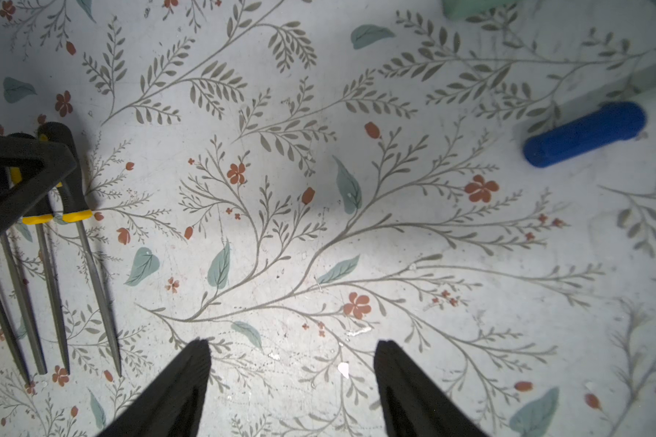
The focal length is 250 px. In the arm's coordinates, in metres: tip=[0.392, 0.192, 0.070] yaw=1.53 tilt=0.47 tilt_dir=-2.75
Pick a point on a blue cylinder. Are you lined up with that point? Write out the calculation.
Blue cylinder: pixel (582, 134)
Going straight down, the gripper lands at: (316, 294)
Offset right in the image ≈ 0.123 m
Offset up in the image ≈ 0.085 m
Image right, in the arm's axes = (cos(yaw), sin(yaw)) = (cos(1.53), sin(1.53)) = (0.041, 0.999)
Image up, in the arm's axes = (-sin(yaw), cos(yaw)) = (-0.999, 0.041)
Move = offset right * image right + offset up * image up = 0.123 * (0.041, 0.999) + 0.085 * (-0.999, 0.041) = (-0.080, 0.126) m
Goal = tip + move = (0.392, 0.192) + (-0.080, 0.126) = (0.312, 0.318) m
Length of the move = sqrt((-0.080)^2 + 0.126^2) = 0.149 m
Lined up (within 0.02 m)? 0.149 >= 0.02, so no
